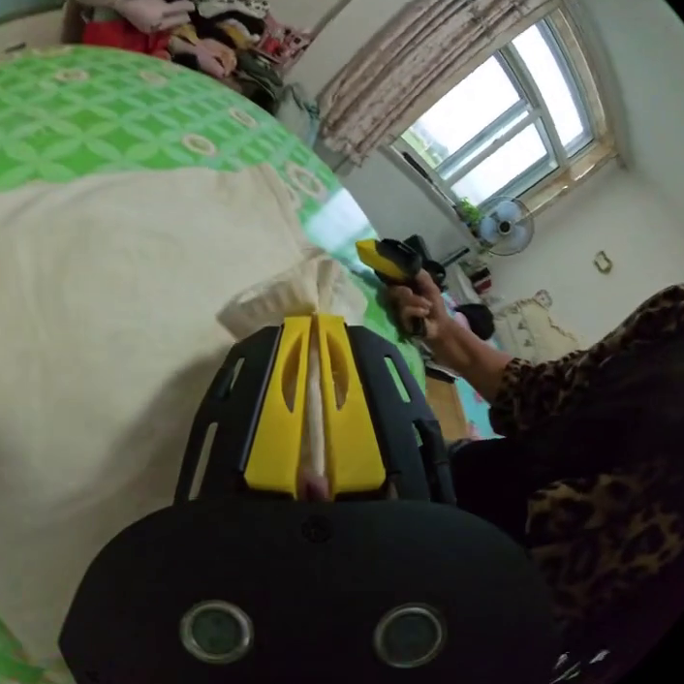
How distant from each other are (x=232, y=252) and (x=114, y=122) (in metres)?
0.348

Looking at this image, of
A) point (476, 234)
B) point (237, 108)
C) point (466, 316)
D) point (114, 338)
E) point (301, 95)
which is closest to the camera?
point (114, 338)

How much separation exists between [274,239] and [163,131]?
12.42 inches

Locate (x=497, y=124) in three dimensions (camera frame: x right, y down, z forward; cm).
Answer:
(184.1, -233.2, 216.8)

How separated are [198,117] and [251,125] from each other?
173mm

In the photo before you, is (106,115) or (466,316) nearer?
(106,115)

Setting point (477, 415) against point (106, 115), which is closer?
point (106, 115)

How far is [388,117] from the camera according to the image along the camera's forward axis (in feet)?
5.591

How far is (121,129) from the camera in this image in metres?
0.251

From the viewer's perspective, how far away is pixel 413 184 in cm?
247.2

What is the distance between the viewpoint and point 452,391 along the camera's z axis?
1613 millimetres

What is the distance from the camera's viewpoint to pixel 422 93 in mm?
1530

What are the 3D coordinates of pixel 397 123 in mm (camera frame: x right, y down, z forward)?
(517, -1750, 1765)

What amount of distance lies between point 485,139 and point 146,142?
346.7 cm

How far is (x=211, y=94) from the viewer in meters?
0.476

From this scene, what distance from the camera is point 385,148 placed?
2.095 m

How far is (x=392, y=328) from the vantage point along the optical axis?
530mm

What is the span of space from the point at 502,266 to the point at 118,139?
13.756 ft

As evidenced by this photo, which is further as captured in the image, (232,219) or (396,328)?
(396,328)

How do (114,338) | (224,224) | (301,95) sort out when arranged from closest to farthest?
(114,338)
(224,224)
(301,95)

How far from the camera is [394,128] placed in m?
1.808

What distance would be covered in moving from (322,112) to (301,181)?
1.716 meters

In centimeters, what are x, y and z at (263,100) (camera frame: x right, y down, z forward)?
(-46.7, -158.6, 129.4)
